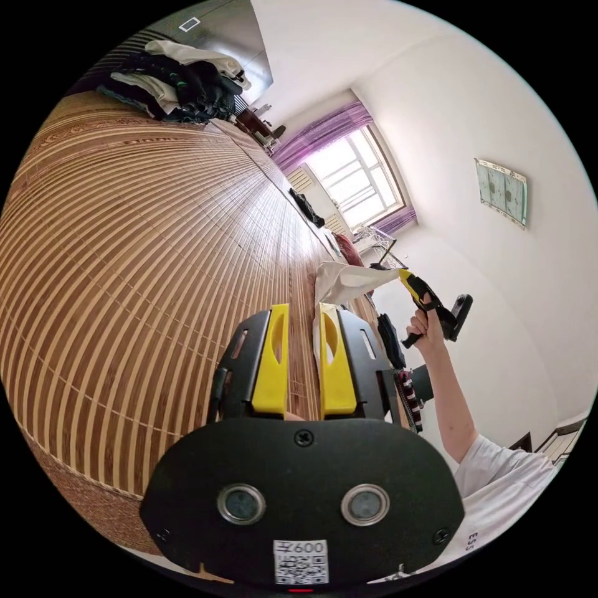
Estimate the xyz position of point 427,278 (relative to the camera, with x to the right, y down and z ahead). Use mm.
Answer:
(2770, -567, 3251)

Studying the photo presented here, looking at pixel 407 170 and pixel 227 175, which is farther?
pixel 407 170

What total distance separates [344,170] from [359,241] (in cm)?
188.9

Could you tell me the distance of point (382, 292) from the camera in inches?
153.63

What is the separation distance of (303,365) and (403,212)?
17.135 ft

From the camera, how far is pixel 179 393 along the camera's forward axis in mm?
139

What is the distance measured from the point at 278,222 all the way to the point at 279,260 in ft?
0.815

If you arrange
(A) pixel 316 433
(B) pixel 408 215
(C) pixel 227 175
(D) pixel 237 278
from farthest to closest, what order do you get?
(B) pixel 408 215
(C) pixel 227 175
(D) pixel 237 278
(A) pixel 316 433

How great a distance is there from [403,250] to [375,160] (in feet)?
8.041

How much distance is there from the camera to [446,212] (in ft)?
8.645

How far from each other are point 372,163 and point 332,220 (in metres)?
1.893

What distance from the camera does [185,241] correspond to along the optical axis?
23.3 cm

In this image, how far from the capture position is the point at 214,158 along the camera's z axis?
43.3 centimetres

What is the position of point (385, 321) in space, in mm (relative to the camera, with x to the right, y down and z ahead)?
(643, 129, 1254)

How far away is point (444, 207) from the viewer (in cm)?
261.7

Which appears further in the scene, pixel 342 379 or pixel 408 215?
pixel 408 215

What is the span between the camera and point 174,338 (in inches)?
6.44

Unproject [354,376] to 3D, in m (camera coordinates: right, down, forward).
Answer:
(0.024, 0.033, 0.074)

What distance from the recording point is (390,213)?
4.044m

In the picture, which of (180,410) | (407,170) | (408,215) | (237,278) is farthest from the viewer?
(408,215)

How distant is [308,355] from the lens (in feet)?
1.249

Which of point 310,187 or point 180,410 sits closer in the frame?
point 180,410

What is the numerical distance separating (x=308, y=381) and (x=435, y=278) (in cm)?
410.4
